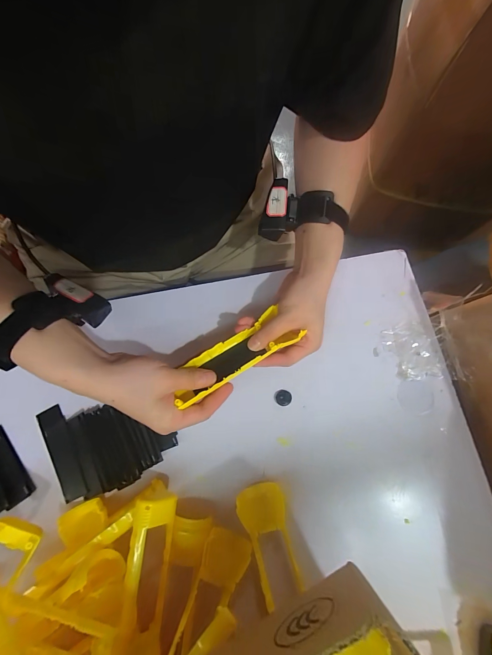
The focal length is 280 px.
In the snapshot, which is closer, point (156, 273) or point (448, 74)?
point (156, 273)

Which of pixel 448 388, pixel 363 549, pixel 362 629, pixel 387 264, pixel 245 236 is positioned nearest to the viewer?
pixel 362 629

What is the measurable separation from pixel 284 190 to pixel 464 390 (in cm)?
33.5

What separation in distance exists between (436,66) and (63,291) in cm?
84.5

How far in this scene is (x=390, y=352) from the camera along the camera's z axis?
0.37 metres

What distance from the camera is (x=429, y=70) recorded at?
61.1 cm

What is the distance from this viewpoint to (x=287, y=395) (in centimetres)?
35.7

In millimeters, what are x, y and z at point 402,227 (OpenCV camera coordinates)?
(528, -340, 955)

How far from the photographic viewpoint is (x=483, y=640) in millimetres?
291

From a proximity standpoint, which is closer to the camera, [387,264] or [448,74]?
[387,264]

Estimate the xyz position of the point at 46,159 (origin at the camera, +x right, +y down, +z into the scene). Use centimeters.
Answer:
(-15.5, -13.1, 21.9)

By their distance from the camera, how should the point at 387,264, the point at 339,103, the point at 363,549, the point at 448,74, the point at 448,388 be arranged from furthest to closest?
the point at 448,74
the point at 387,264
the point at 448,388
the point at 363,549
the point at 339,103

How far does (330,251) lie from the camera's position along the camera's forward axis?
1.075 ft

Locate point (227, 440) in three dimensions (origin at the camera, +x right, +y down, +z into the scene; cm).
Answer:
(-2.3, 13.8, 34.3)

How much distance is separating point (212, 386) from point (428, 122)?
2.637 ft

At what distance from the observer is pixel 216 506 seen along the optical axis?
324mm

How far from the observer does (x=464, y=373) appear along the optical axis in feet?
1.16

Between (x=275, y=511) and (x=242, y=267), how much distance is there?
34.6 centimetres

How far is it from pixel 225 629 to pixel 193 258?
0.41 meters

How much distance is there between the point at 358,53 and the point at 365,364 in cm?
31.9

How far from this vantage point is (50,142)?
0.699 ft

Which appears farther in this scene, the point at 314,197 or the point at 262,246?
the point at 262,246

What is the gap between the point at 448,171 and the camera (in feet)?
2.43
